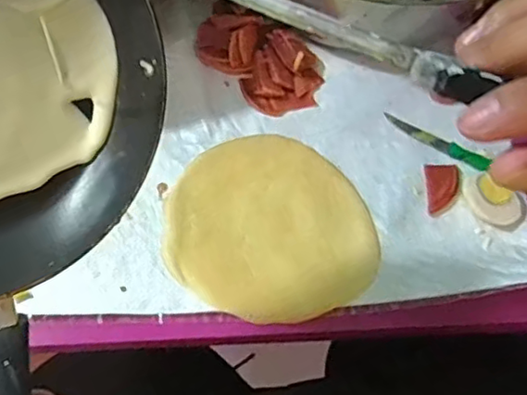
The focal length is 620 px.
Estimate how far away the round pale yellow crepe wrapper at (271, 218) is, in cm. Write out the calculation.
Edge pixels: (161, 240), (380, 240)
True size ≈ 18.2 cm
Size in pixels = 380 − 161 = 219 px
Depth = focal length × true size / size in pixels = 620 × 18.2 / 219 = 51.5 cm
